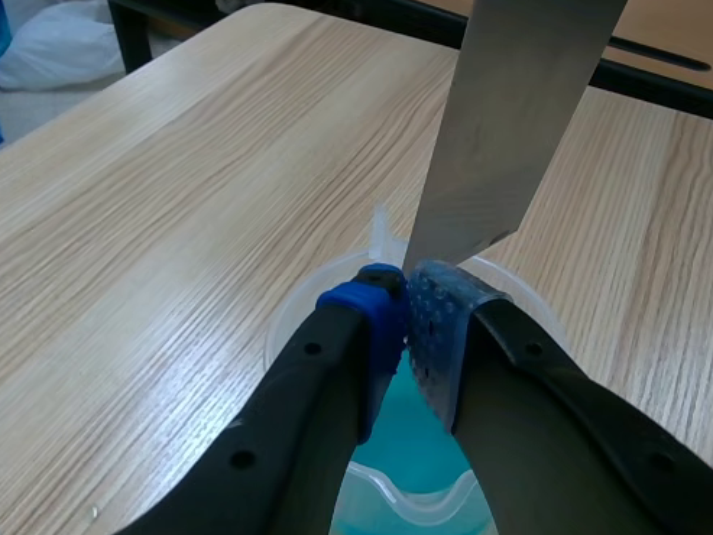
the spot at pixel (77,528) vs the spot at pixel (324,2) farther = The spot at pixel (324,2).
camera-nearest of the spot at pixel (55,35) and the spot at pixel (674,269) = The spot at pixel (674,269).
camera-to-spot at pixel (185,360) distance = 0.27 m.
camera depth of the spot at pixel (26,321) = 0.29 m.
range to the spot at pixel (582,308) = 0.30 m.
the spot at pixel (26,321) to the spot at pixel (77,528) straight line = 0.12 m.
